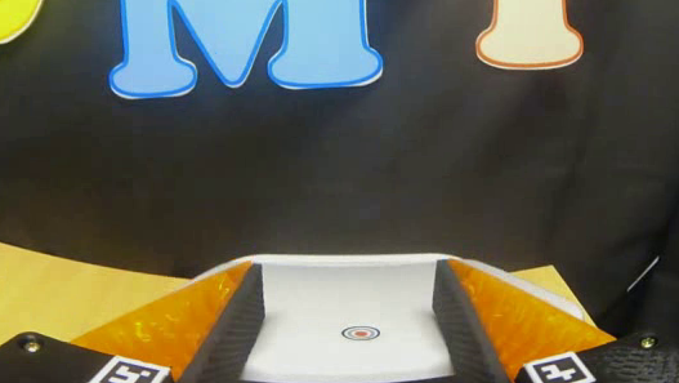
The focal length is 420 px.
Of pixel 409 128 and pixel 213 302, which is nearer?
pixel 213 302

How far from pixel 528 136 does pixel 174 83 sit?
47.6 cm

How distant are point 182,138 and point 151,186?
0.100m

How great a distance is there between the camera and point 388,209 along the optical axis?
22.47 inches

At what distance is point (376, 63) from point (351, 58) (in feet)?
0.104

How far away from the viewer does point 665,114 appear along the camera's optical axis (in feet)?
1.650

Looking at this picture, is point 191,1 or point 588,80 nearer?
point 191,1

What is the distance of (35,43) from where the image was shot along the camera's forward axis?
16.10 inches

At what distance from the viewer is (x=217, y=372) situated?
0.103 m

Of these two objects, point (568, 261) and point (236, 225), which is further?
point (568, 261)

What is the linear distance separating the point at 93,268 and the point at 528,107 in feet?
2.460

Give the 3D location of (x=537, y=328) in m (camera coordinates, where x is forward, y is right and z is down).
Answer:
(0.107, 0.057, 0.050)

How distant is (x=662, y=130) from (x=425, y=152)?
1.379ft

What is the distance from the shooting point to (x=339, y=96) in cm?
47.8

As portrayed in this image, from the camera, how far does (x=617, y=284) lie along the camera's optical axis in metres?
0.687

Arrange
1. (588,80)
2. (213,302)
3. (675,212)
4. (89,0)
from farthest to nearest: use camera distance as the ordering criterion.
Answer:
(675,212) → (588,80) → (89,0) → (213,302)

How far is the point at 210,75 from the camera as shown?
0.456 metres

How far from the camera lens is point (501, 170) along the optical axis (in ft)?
1.804

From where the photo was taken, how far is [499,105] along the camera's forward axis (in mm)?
496

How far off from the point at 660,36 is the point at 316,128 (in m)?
0.543

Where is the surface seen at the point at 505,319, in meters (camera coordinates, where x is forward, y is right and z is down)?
(0.116, 0.050, 0.048)

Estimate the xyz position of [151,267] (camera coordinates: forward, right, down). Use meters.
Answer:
(0.616, -0.302, 0.157)

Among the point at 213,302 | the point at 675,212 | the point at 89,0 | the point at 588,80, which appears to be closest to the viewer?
the point at 213,302
